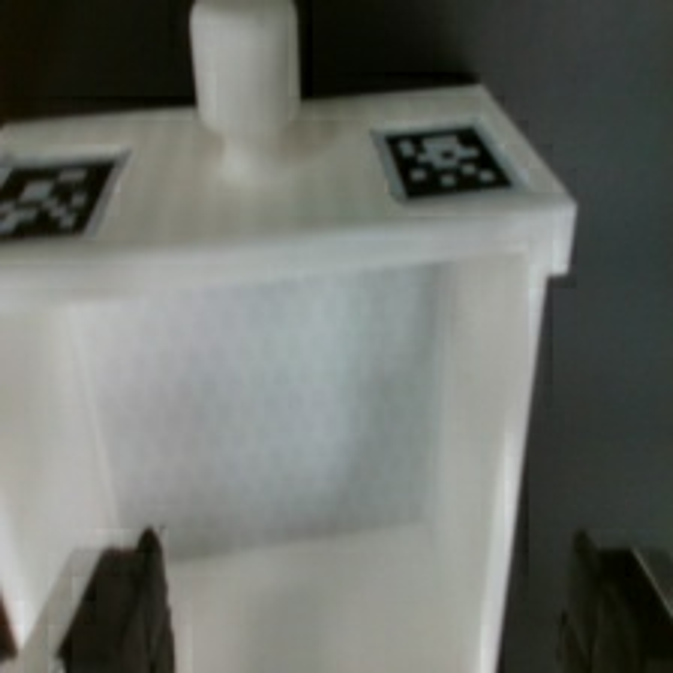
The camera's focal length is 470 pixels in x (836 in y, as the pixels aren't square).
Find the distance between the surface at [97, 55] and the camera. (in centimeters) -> ~10.4 centimetres.
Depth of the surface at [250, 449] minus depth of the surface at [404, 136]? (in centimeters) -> ~3.8 centimetres.
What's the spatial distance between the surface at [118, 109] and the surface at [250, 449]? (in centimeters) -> ~6.2 centimetres.
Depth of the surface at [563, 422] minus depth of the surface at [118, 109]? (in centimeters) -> ~4.6 centimetres.
